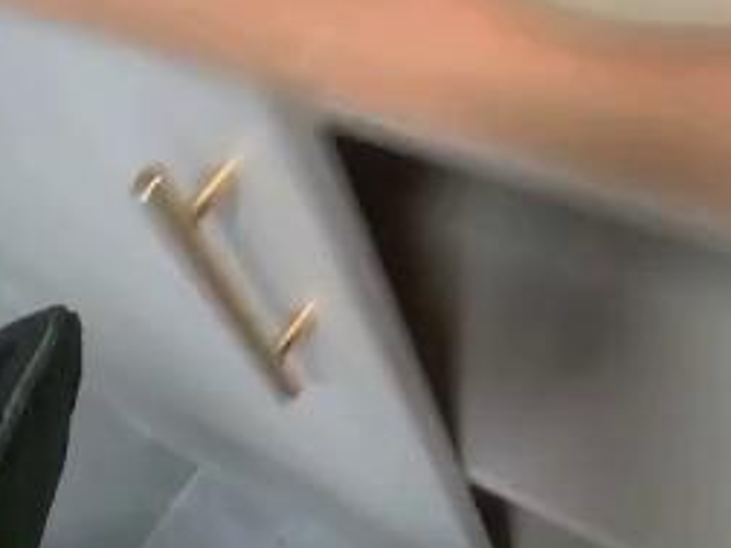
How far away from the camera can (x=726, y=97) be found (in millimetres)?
196

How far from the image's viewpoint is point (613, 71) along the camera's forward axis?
0.21 meters

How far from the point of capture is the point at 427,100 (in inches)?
8.78

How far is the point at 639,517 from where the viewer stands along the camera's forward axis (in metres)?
0.53

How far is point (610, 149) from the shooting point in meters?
0.20

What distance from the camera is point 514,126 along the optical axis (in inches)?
8.34

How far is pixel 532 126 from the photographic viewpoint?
0.21m

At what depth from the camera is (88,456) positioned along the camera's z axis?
91.4 centimetres
